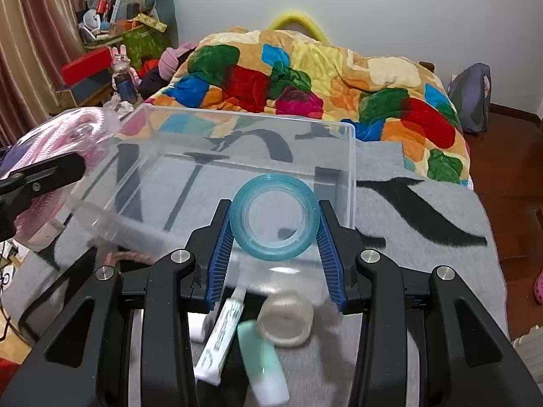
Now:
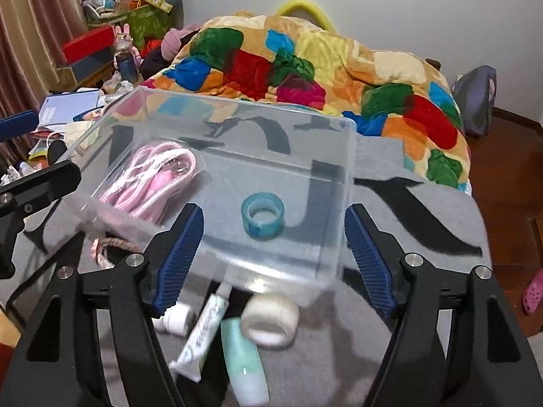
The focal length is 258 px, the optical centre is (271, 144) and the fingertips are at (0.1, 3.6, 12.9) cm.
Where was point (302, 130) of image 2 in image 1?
[303, 139]
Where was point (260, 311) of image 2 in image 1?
[276, 312]
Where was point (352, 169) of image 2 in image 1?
[354, 172]
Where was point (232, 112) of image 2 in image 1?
[232, 127]
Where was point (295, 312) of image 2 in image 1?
[309, 311]
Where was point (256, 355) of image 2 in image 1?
[274, 355]
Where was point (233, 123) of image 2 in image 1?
[235, 138]
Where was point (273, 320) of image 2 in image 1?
[289, 320]
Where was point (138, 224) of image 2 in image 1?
[153, 231]
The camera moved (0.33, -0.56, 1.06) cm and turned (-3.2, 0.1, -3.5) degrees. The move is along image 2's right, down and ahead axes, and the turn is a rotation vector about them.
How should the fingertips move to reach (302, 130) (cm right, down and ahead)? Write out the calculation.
Same point in image 1: (303, 139)
Lens distortion: small
Corrected for the turn = (303, 139) rotated by (3.2, -0.1, 3.5) degrees = (303, 127)
Shift in y = 127 − 130 = -3 px, too small to triangulate
Depth by eye ≈ 25.5 cm
Right of the camera = (x − centre x) × depth ÷ focal length = (302 − 271) × 25.5 ÷ 258 = 3.1 cm
Down from the camera = (y − centre y) × depth ÷ focal length = (130 − 144) × 25.5 ÷ 258 = -1.4 cm
From the fingertips = (right, down, depth) − fingertips = (3.1, -1.4, 25.5) − (0.1, 3.6, 12.9) = (3.0, -5.0, 12.6) cm
Between the fingers? no
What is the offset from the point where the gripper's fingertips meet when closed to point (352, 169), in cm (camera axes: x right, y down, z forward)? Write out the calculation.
Same point in image 1: (354, 172)
Lens distortion: small
Corrected for the turn = (354, 172) rotated by (3.2, -0.1, 3.5) degrees = (352, 162)
Shift in y = 162 − 169 = -7 px, too small to triangulate
Depth by eye ≈ 18.7 cm
Right of the camera ≈ 6.1 cm
Down from the camera ≈ 1.9 cm
From the fingertips = (right, down, depth) − fingertips = (6.1, 1.9, 18.7) − (0.1, 3.6, 12.9) = (6.0, -1.7, 5.8) cm
Between the fingers? no
